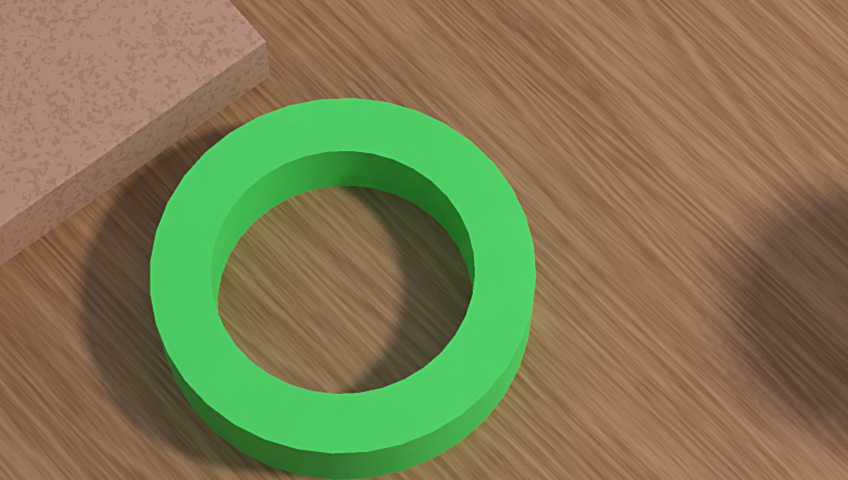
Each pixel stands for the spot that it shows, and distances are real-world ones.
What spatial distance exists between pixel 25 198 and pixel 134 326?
1.94 inches

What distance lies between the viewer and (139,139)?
654 millimetres

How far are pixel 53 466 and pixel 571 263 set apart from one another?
0.164 meters

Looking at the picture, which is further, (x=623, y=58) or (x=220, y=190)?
(x=623, y=58)

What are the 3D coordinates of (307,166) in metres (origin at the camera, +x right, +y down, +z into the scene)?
(-0.035, -0.022, 0.651)

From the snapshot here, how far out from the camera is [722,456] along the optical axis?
2.077 feet

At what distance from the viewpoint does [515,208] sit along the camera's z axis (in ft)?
2.094

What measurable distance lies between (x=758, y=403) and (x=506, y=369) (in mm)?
78

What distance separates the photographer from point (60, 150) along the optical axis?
646 mm

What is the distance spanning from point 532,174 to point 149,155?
117mm

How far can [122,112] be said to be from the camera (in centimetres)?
65.1

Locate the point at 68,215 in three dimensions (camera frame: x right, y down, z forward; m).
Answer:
(-0.107, -0.007, 0.661)

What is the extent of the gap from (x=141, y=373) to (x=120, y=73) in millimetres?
90

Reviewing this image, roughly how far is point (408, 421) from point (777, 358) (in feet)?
0.376

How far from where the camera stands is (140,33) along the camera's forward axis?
2.171ft

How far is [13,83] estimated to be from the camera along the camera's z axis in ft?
2.148

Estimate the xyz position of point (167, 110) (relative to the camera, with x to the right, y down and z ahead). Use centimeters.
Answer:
(-7.6, -3.8, 65.2)

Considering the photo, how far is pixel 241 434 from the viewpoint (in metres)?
0.617

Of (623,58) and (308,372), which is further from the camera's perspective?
(623,58)

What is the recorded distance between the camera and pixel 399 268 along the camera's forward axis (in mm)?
657
